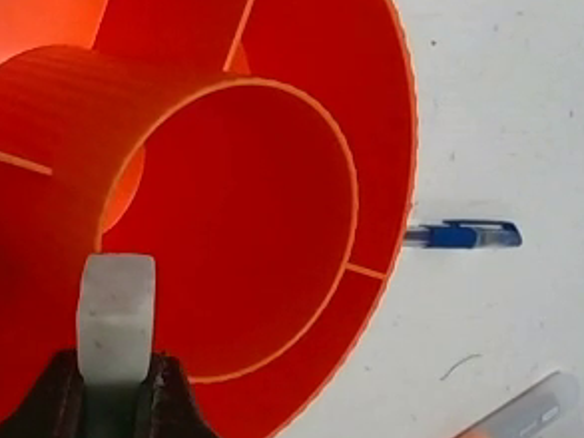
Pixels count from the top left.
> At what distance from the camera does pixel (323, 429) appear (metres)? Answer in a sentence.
The camera sees pixel (323, 429) at a depth of 0.368 metres.
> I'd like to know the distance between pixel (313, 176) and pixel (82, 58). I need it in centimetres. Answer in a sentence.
The vector from pixel (313, 176) to pixel (82, 58) has a length of 6.9 centimetres.
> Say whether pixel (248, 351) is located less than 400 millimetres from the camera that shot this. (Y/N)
Y.
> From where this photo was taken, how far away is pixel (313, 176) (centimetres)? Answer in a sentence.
The camera sees pixel (313, 176) at a depth of 17.7 centimetres.
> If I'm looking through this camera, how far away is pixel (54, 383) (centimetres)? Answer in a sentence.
The distance from the camera to pixel (54, 383) is 11.7 centimetres.
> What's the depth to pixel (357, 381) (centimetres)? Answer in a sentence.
Looking through the camera, pixel (357, 381) is about 37.4 centimetres away.
